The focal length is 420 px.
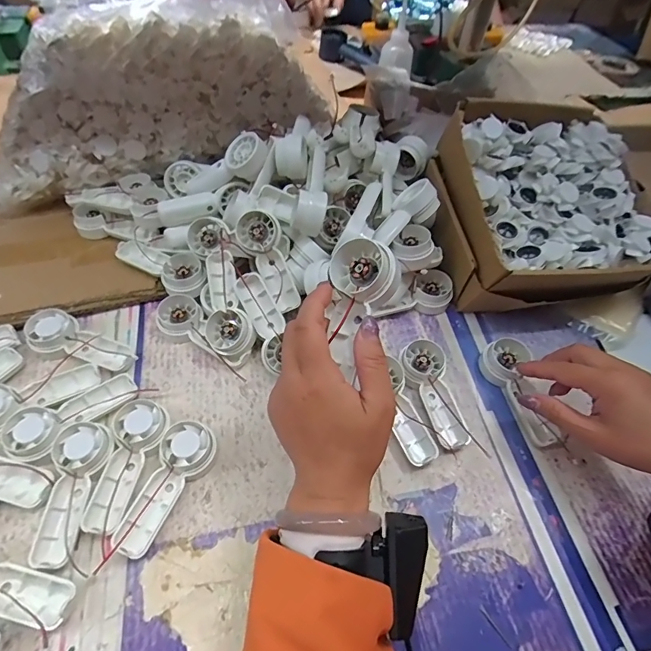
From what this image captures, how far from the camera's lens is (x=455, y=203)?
1.513ft

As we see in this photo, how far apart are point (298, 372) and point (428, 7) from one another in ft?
3.624

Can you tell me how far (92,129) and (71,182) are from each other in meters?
0.076

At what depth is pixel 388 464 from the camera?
0.385 metres

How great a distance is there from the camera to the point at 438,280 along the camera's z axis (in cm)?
48.1

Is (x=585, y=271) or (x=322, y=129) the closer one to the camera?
(x=585, y=271)

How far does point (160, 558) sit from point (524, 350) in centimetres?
38.7

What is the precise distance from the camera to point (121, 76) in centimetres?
50.1

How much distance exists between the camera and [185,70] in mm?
504

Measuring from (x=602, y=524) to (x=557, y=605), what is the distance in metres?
0.083

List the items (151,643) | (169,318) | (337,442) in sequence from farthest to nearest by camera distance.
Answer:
(169,318) → (151,643) → (337,442)

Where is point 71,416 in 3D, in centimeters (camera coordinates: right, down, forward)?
(-23.4, 8.4, 38.8)

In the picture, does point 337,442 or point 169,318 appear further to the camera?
point 169,318

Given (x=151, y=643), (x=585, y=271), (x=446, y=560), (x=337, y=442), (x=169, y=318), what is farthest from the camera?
(x=169, y=318)

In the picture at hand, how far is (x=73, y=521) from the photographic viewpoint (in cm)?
33.4

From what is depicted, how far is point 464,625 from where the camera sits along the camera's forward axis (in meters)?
0.316

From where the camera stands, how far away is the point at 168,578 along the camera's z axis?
1.063 feet

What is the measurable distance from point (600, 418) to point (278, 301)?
0.313m

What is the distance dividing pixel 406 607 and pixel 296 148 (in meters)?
0.422

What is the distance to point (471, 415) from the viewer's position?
0.420m

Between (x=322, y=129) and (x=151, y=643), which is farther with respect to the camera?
(x=322, y=129)

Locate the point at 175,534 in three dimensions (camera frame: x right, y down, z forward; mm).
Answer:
(-122, 170, 343)

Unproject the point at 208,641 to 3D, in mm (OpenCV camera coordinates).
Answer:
(-84, 227, 303)
